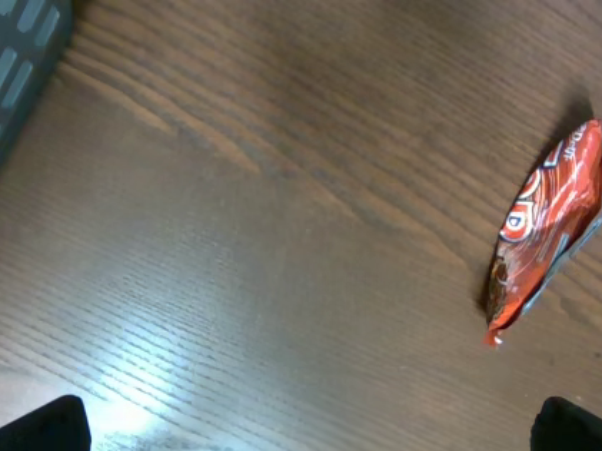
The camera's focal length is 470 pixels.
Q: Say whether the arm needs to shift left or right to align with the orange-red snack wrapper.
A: right
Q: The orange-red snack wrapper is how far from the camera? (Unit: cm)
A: 31.4
